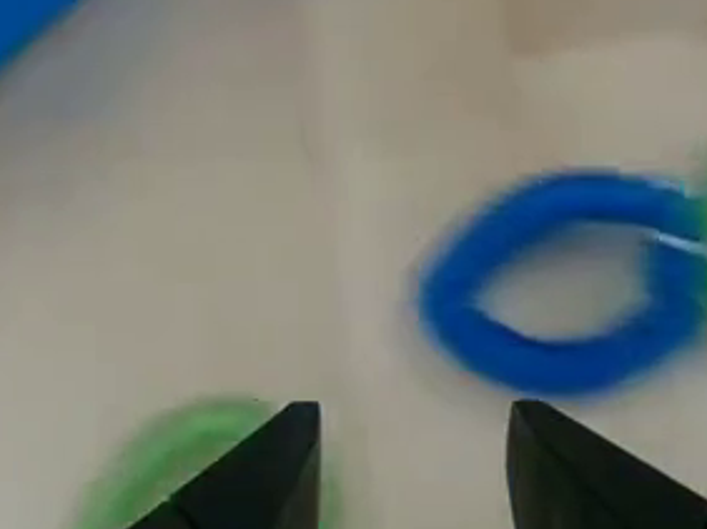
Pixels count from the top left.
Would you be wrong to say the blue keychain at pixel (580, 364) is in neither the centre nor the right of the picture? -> yes
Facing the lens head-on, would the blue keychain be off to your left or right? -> left
